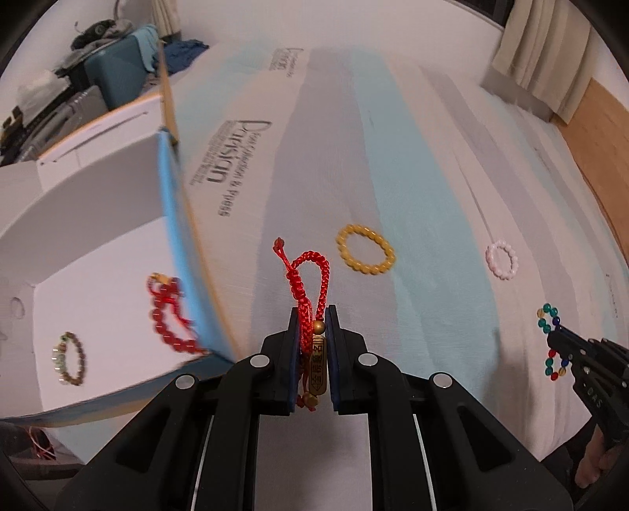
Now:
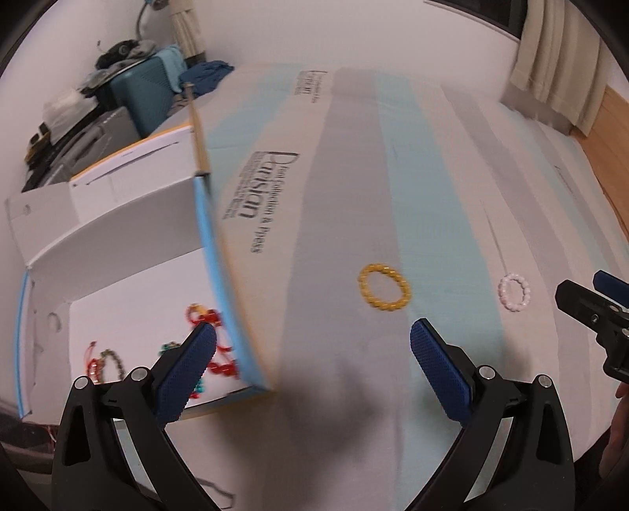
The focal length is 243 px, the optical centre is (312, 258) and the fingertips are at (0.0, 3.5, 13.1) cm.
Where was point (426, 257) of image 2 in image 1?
[408, 220]
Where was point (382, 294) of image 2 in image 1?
[364, 256]
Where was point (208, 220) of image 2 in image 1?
[171, 174]
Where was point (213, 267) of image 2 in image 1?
[173, 225]
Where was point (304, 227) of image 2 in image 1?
[276, 189]
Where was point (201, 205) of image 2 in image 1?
[163, 159]
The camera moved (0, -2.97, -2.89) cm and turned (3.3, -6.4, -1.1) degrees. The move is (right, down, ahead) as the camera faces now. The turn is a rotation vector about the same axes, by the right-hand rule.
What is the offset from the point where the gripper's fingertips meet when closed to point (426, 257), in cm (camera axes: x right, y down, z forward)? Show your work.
Match in image 1: (408, 220)
Lens distortion: too large to triangulate
Estimated depth ≈ 32.0 cm
Right of the camera ≈ 16.3 cm
Down from the camera ≈ -0.1 cm
From the fingertips = (right, down, depth) - fingertips = (16.3, -0.1, 32.0) - (0.0, 3.5, 13.1) = (16.3, -3.6, 18.9) cm
Would the fingertips close on that exact spot? no
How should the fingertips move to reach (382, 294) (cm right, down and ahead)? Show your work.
Match in image 1: (364, 256)
Lens distortion: small
With the camera's turn undone = (364, 256) rotated by (-3.3, 6.4, 1.1) degrees = (393, 271)
Shift in y = 271 - 294 = -23 px
Pixels from centre = 271 - 258 = 13 px
Depth = (focal length × move down - pixels from centre × move ahead) / shift = (243 × (-2.97) - 13 × (-2.89)) / (-23) = (-721.71 - (-37.57)) / (-23) = -684.14 / (-23) = 29.7 cm
Right of the camera ≈ 9.0 cm
Down from the camera ≈ 4.6 cm
From the fingertips = (right, down, depth) - fingertips = (9.0, 4.6, 29.7) - (0.0, 3.5, 13.1) = (9.0, 1.1, 16.6) cm
Would the fingertips close on that exact spot? no
